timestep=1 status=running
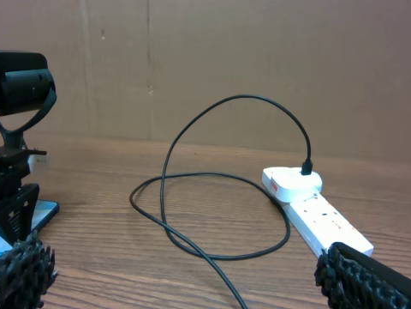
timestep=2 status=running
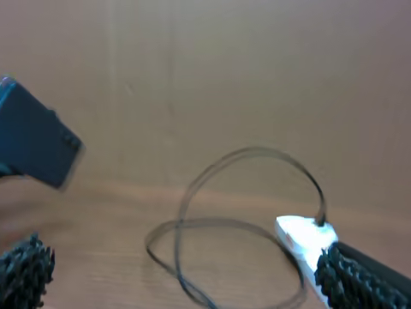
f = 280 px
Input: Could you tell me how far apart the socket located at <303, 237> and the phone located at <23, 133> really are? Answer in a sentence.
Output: The Euclidean distance from the socket located at <303, 237> to the phone located at <23, 133> measures 38.9 centimetres.
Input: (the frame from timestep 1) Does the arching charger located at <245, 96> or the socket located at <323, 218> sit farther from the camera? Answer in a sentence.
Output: Checking the arching charger located at <245, 96> against the socket located at <323, 218>, the farther from the camera turns out to be the arching charger.
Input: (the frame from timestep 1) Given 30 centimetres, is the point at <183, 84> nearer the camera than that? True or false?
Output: false
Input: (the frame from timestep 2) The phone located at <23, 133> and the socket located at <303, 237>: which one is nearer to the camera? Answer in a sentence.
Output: Of the phone located at <23, 133> and the socket located at <303, 237>, the camera is closer to the phone.
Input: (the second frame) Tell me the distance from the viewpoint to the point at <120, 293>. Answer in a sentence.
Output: The point at <120, 293> has a depth from the camera of 34.9 centimetres.
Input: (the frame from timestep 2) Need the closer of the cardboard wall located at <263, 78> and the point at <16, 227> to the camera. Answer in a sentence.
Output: Of the two, the cardboard wall located at <263, 78> and the point at <16, 227>, the one nearest the camera is the point at <16, 227>.
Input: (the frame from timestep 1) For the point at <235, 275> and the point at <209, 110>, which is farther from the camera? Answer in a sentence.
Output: Given the point at <235, 275> and the point at <209, 110>, the farther one from the lens is the point at <209, 110>.
